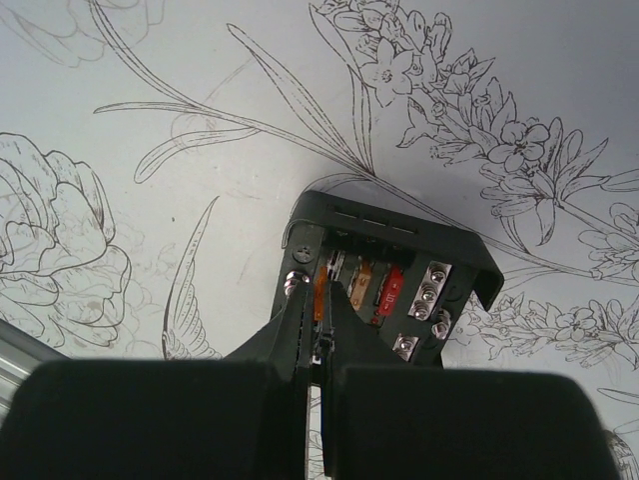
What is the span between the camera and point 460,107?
155 mm

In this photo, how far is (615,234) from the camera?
173 mm

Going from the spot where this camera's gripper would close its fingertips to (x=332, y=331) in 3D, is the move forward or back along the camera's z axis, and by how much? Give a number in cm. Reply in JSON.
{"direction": "back", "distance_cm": 5.6}

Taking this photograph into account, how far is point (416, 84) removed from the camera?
0.502 ft

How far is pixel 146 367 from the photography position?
1.33 inches

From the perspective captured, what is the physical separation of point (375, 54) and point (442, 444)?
5.84 inches

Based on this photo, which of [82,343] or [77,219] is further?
[82,343]

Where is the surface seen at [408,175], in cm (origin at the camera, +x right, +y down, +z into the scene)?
(3.7, -2.9, 17.0)

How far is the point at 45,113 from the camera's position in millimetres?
174

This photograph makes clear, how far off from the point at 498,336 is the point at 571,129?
0.352ft

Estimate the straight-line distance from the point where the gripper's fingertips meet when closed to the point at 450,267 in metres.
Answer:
0.058

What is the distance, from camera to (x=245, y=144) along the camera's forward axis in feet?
0.561

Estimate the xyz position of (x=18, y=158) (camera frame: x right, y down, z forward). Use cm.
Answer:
(-14.5, -4.0, 18.5)

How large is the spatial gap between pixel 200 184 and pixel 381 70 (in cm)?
9.4

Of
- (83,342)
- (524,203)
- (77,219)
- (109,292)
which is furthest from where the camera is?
(83,342)

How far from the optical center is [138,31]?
0.154m

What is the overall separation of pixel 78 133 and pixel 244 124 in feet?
0.256

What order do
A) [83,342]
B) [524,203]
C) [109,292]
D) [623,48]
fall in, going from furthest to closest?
1. [83,342]
2. [109,292]
3. [524,203]
4. [623,48]

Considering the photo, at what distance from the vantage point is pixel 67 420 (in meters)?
0.031

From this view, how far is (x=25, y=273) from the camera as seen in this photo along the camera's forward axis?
0.218 metres

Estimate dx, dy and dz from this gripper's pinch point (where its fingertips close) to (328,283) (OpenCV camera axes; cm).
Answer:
(0.8, -0.4, -1.3)

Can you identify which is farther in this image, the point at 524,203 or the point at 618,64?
the point at 524,203

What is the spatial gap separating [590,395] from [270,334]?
216 millimetres

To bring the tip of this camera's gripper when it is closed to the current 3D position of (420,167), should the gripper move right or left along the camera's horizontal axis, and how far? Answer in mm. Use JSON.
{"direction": "right", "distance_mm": 48}

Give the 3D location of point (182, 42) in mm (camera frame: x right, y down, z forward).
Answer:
(-56, -79, 154)

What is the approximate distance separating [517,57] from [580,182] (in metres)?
0.060

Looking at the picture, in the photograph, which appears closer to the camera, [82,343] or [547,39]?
[547,39]
